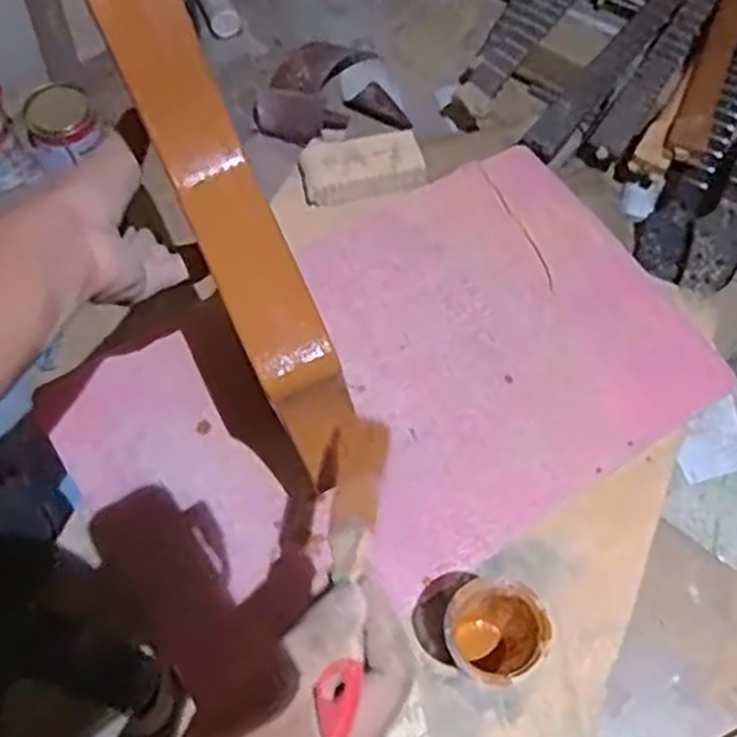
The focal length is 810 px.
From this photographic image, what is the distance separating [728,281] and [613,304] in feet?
1.70

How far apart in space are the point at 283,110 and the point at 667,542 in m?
0.92

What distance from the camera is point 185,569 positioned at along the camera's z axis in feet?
2.13

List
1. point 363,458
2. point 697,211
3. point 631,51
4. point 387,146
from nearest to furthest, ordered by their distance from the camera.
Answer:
point 363,458 → point 387,146 → point 697,211 → point 631,51

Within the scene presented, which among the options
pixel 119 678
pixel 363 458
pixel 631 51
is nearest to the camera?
pixel 363 458

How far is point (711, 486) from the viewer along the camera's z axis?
1.10m

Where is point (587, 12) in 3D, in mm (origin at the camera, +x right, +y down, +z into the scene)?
(385, -623, 1415)

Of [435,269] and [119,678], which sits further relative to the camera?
[435,269]

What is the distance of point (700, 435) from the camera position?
44.36 inches

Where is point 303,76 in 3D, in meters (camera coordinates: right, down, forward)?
(-0.109, -0.497, 1.402)

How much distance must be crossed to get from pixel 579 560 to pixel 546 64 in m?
0.99

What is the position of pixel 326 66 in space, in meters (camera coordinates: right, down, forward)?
(-0.070, -0.516, 1.405)

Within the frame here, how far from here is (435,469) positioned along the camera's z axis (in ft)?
2.24

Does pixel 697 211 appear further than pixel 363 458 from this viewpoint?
Yes

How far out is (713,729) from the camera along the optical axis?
36.97 inches

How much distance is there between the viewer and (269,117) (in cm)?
137.3

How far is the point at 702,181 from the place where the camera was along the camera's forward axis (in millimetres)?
1224

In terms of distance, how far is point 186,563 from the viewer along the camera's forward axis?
651 millimetres

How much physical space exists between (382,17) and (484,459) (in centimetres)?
114.7

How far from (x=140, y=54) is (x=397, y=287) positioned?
375 mm

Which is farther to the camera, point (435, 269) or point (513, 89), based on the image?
point (513, 89)

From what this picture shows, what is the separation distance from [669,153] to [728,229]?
0.524 ft

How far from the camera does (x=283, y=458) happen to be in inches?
27.04
